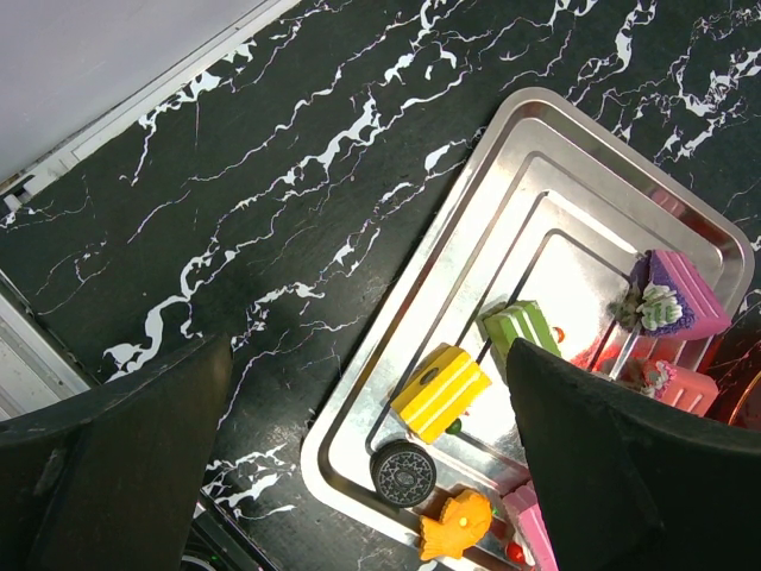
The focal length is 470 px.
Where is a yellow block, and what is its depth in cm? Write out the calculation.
Location: (440, 393)
Endpoints: (408, 425), (472, 361)
Apparent size = sqrt((472 - 408)**2 + (425 - 361)**2) = 91 px
Actual size ~ 6.2 cm
Depth = focal length * actual size / apparent size = 470 * 6.2 / 91 = 32.0 cm
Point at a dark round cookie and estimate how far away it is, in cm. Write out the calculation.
Location: (402, 469)
Endpoints: (388, 443), (418, 502)
Apparent size = sqrt((418 - 388)**2 + (502 - 443)**2) = 66 px
Actual size ~ 4.7 cm
Depth = focal length * actual size / apparent size = 470 * 4.7 / 66 = 33.5 cm
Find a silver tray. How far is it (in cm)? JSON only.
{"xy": [551, 213], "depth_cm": 36.5}
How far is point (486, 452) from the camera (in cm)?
35.5
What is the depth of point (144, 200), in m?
0.32
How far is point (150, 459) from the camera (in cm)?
9.8
